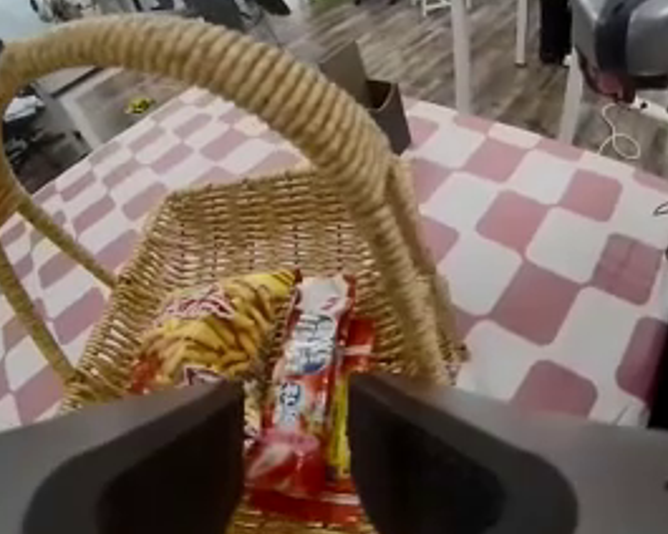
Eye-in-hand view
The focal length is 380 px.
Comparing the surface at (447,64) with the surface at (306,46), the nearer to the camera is the surface at (447,64).
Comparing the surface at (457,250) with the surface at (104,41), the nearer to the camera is the surface at (104,41).
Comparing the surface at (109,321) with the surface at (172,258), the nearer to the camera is the surface at (109,321).
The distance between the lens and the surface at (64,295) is 48.0cm.
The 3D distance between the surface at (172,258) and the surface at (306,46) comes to 288.5cm.
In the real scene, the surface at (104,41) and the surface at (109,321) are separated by 15.7cm, point to point.
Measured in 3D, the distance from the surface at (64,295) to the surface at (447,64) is 225.8cm.
